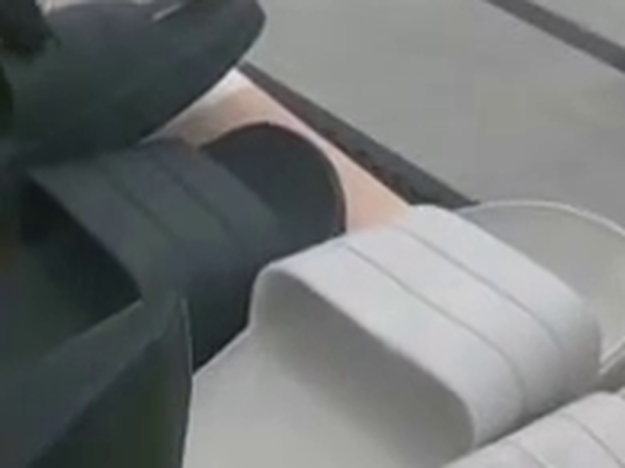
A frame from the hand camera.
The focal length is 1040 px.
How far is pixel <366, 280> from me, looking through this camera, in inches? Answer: 13.6 inches
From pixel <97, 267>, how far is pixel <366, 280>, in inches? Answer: 4.1 inches
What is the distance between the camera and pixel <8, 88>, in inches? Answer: 15.7 inches
